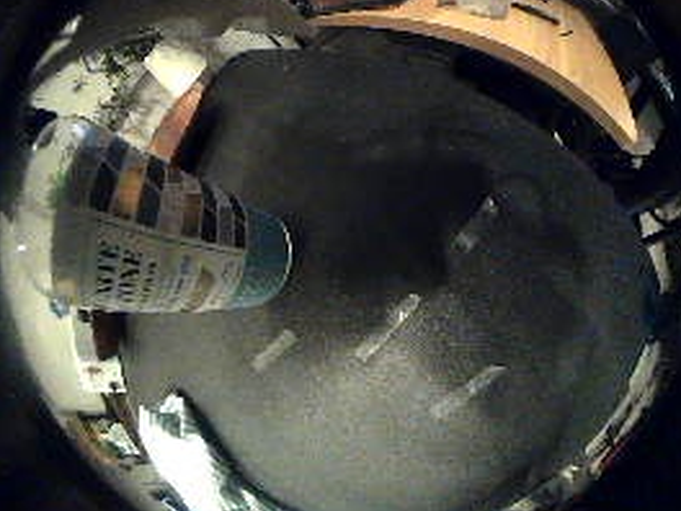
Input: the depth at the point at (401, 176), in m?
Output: 0.112
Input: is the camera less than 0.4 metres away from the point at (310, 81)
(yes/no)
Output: Yes.
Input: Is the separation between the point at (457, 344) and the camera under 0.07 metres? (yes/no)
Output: No.
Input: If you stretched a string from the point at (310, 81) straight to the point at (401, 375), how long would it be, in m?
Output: 0.265
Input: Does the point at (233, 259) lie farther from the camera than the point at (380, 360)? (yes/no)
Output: No.
